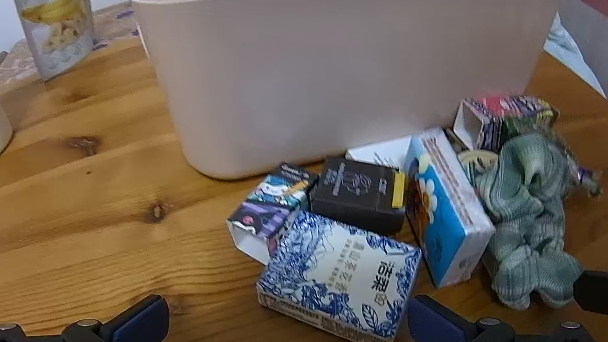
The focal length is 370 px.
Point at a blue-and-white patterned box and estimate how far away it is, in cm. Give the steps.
Location: (346, 280)
Edges: (319, 328), (357, 228)
Apparent size = sqrt((357 - 319)^2 + (328 - 228)^2) = 107 px
Physical size ≈ 5.0 cm
Distance from the camera = focal length * physical size / apparent size = 370 * 5.0 / 107 = 17.3 cm
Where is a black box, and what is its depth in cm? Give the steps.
Location: (360, 194)
Edges: (318, 182), (404, 206)
Apparent size = sqrt((404 - 318)^2 + (206 - 182)^2) = 89 px
Physical size ≈ 4.3 cm
Distance from the camera = focal length * physical size / apparent size = 370 * 4.3 / 89 = 17.9 cm
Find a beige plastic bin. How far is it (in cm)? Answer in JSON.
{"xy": [304, 45], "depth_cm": 15.7}
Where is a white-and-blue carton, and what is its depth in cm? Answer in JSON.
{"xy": [449, 221], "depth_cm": 15.4}
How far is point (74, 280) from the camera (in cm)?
18.7
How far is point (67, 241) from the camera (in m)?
0.204
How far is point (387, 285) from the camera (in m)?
0.156
